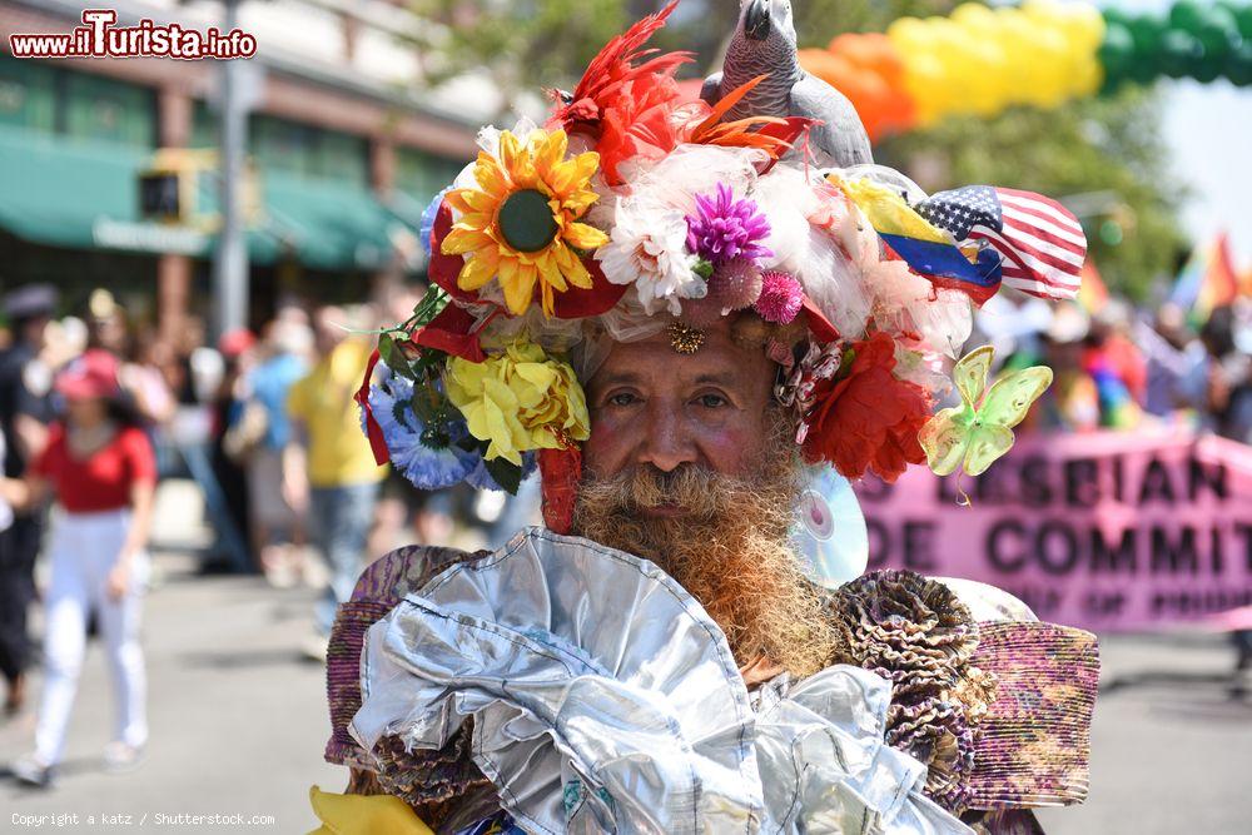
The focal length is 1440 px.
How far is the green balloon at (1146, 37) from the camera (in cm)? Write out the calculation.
Opposite edges: (1146, 13), (1146, 57)
Physical size ~ 32.0 cm
Apparent size = 57 - 13 = 44 px
Depth = focal length * physical size / apparent size = 1440 * 32.0 / 44 = 1047.3 cm
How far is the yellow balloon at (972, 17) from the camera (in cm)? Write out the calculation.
Opposite edges: (951, 12), (993, 19)
Physical size ~ 32.3 cm
Apparent size = sqrt((993 - 951)**2 + (19 - 12)**2) = 43 px
Depth = focal length * physical size / apparent size = 1440 * 32.3 / 43 = 1081.7 cm
